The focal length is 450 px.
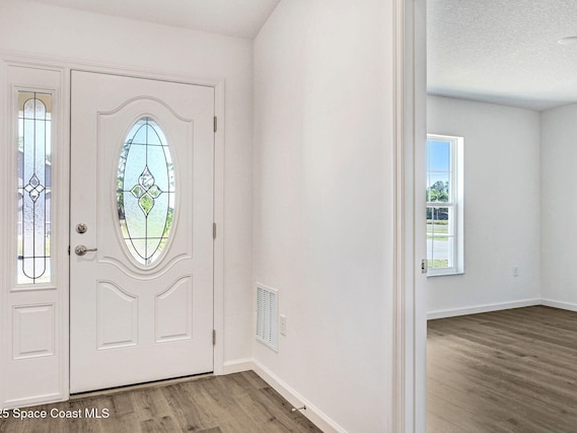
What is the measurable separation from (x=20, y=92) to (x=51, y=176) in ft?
1.80

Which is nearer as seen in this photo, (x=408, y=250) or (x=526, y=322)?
(x=408, y=250)

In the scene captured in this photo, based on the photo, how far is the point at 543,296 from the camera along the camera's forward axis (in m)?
5.88

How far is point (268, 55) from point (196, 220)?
128 centimetres

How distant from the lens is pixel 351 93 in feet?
7.08

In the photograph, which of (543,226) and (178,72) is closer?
(178,72)

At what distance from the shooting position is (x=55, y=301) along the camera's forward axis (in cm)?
286

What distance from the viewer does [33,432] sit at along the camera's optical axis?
241 centimetres

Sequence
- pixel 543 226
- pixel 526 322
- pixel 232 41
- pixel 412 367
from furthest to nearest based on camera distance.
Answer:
pixel 543 226 > pixel 526 322 > pixel 232 41 > pixel 412 367

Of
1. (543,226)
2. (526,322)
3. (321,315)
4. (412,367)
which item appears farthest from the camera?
(543,226)

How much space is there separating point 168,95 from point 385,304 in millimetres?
2182

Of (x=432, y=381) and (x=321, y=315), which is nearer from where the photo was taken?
(x=321, y=315)

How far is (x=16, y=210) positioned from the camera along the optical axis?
279cm

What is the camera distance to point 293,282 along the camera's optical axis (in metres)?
2.74

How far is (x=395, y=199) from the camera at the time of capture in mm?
1813

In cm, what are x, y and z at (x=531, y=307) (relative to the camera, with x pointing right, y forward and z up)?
(314, 570, -118)

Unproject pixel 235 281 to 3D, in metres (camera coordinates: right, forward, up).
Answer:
(-0.40, 3.35, -0.49)

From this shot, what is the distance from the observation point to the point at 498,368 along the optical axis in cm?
343

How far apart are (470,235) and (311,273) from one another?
347 cm

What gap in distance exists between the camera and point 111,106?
3.02 meters

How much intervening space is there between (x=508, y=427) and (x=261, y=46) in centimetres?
292

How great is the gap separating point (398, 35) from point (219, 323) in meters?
2.33

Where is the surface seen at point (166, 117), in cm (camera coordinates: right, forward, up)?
(-86, 316, 70)
